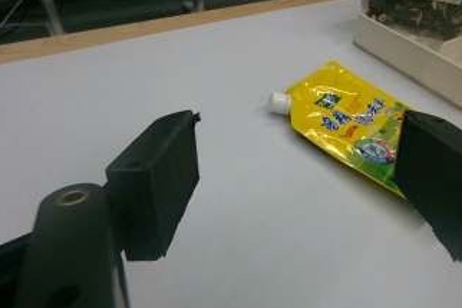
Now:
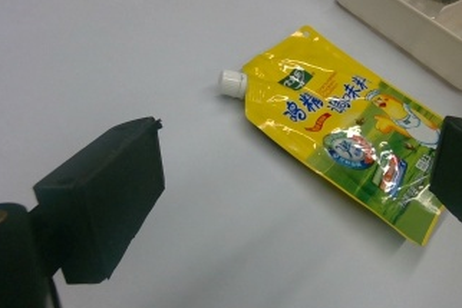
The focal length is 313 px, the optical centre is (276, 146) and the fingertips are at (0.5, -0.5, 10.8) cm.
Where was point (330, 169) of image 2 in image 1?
[362, 164]
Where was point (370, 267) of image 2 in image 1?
[401, 237]
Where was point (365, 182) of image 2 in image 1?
[390, 173]
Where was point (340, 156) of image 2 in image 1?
[369, 154]
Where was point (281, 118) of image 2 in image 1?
[320, 128]
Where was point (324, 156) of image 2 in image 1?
[357, 155]
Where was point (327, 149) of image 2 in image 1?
[358, 150]
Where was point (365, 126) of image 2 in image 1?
[386, 134]
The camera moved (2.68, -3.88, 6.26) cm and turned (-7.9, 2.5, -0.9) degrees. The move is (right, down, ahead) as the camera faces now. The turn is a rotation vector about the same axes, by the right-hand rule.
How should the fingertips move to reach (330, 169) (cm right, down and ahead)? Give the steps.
Match in image 1: (362, 164)
Lens distortion: small
Without the rotation = (362, 164) rotated by (7.9, -2.5, 0.9) degrees = (348, 122)
Disparity in y = 122 − 169 = -47 px
Pixels from centre = 122 − 146 = -24 px
Depth = (focal length × move down − pixels from centre × move ahead) ÷ disparity = (313 × (-3.88) − (-24) × 6.26) ÷ (-47) = (-1214.44 − (-150.24)) ÷ (-47) = -1064.2 ÷ (-47) = 22.6 cm
Right of the camera = (x − centre x) × depth ÷ focal length = (330 − 276) × 22.6 ÷ 313 = 3.9 cm
Down from the camera = (y − centre y) × depth ÷ focal length = (169 − 146) × 22.6 ÷ 313 = 1.7 cm
Offset = (right, down, depth) − fingertips = (3.9, 1.7, 22.6) − (0.5, -0.5, 10.8) = (3.4, 2.2, 11.8) cm
Between the fingers? no
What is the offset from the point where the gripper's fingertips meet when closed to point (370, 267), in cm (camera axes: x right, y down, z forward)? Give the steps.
Match in image 1: (401, 237)
Lens distortion: small
Without the rotation = (401, 237) rotated by (7.9, -2.5, 0.9) degrees = (381, 192)
Disparity in y = 192 − 267 = -75 px
Pixels from centre = 192 − 146 = 46 px
Depth = (focal length × move down − pixels from centre × move ahead) ÷ disparity = (313 × (-3.88) − 46 × 6.26) ÷ (-75) = (-1214.44 − 287.96) ÷ (-75) = -1502.4 ÷ (-75) = 20.0 cm
Right of the camera = (x − centre x) × depth ÷ focal length = (370 − 276) × 20.0 ÷ 313 = 6.0 cm
Down from the camera = (y − centre y) × depth ÷ focal length = (267 − 146) × 20.0 ÷ 313 = 7.7 cm
Offset = (right, down, depth) − fingertips = (6.0, 7.7, 20.0) − (0.5, -0.5, 10.8) = (5.5, 8.2, 9.2) cm
Between the fingers? no
